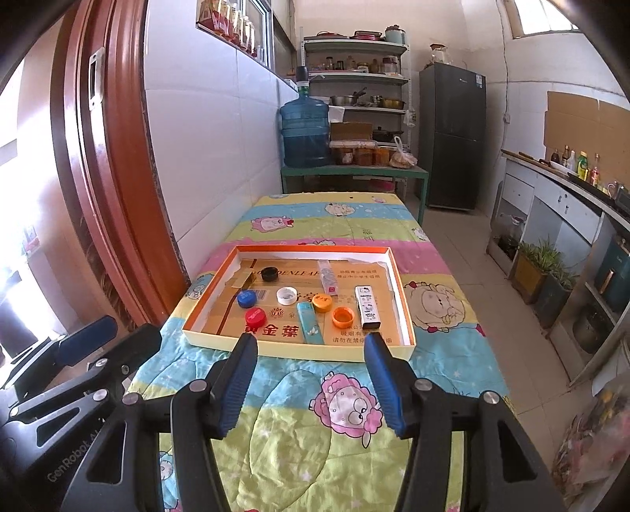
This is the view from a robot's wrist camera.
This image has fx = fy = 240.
Determine whether the open orange cap located at <343, 317> or the shallow cardboard tray located at <221, 275> is closer to the camera.
1: the open orange cap
2: the shallow cardboard tray
-> 1
Is it the case that the tabletop located at <347, 445> lies farther from the camera than the white box located at <368, 307>?
1: No
2: Yes
-> 1
What's the range from the camera to the black cap located at <270, 273>?
1: 10 cm
2: 20 cm
3: 43 cm
-> 3
what is distance of the long teal tube located at <310, 322> to the camera
1: 16 cm
2: 32 cm
-> 2
What is the depth value of the closed orange cap located at <322, 303>?
1: 65 cm
2: 35 cm
-> 2
